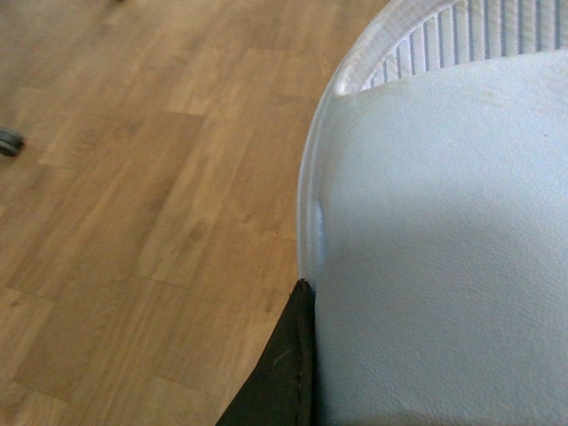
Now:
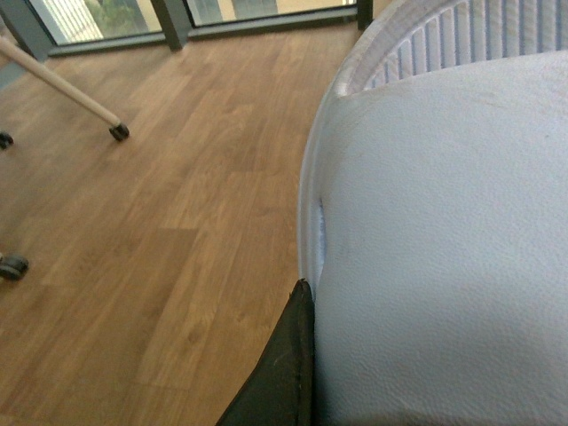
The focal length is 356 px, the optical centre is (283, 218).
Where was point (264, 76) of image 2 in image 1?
out of view
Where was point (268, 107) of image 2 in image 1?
out of view
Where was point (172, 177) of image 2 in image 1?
[179, 51]
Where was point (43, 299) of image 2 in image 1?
[41, 179]
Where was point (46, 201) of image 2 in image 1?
[39, 68]
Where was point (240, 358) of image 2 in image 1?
[243, 262]
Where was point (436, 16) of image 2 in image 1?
moved
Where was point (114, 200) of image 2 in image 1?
[114, 73]
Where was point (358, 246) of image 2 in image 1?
moved
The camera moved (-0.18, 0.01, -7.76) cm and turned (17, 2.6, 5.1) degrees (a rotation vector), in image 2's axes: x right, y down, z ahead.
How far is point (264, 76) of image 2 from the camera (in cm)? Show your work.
Same point in image 1: out of view, so can't triangulate
Estimated depth ≈ 122.8 cm
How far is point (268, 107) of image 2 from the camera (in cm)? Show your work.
Same point in image 1: out of view, so can't triangulate
Estimated depth ≈ 106.9 cm
